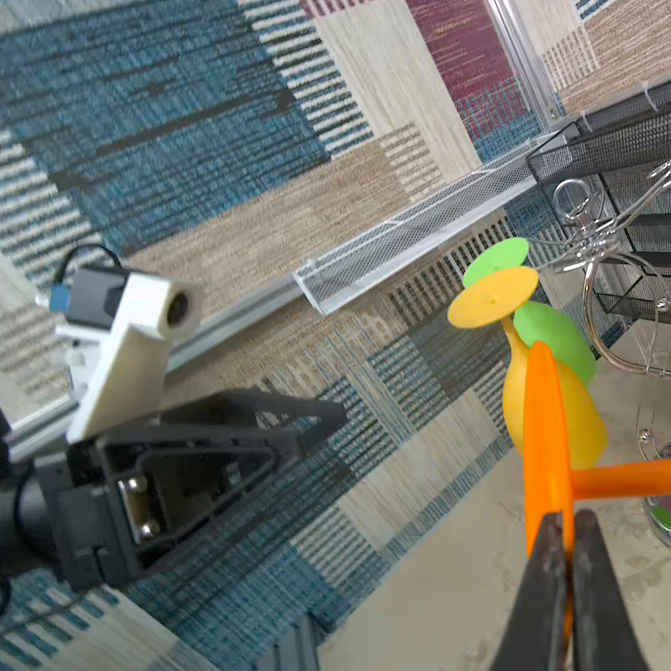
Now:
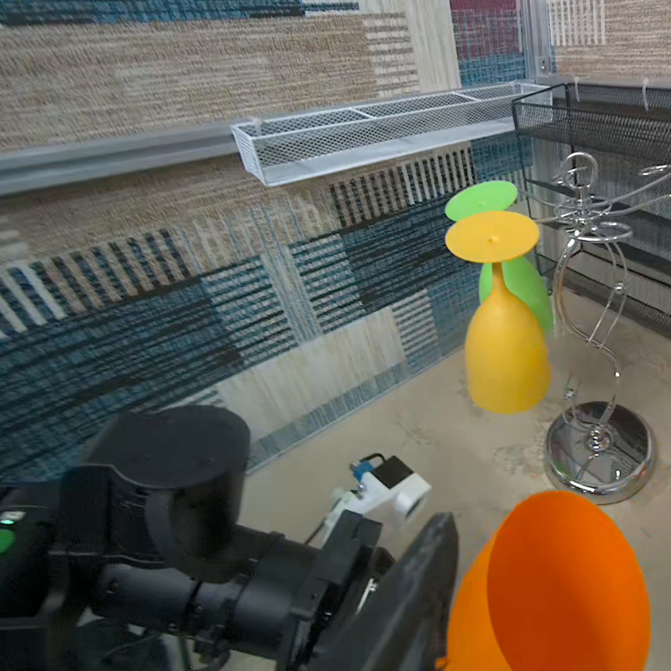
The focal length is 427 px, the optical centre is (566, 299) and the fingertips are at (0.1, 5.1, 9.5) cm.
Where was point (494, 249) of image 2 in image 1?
[497, 308]
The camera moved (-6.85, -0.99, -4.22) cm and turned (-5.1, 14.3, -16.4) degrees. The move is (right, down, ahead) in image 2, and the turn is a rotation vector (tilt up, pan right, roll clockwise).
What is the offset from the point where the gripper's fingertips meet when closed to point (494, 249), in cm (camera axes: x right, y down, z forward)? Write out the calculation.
Same point in image 1: (497, 308)
Lens distortion: small
Corrected for the turn = (497, 308) rotated by (5.1, -14.3, 16.4) degrees = (387, 232)
Parallax in x = 387 − 494 = -107 px
Pixels from centre = 387 − 566 = -179 px
Depth = (focal length × move right − pixels from centre × move ahead) / parallax = (427 × (-6.85) − (-179) × (-4.22)) / (-107) = (-2924.95 − 755.38) / (-107) = -3680.33 / (-107) = 34.4 cm
Right of the camera ≈ -5.8 cm
Down from the camera ≈ -3.8 cm
Offset = (right, down, depth) − fingertips = (-5.8, -3.8, 34.4) − (0.1, 5.1, 9.5) = (-5.9, -8.9, 24.9) cm
Between the fingers? no
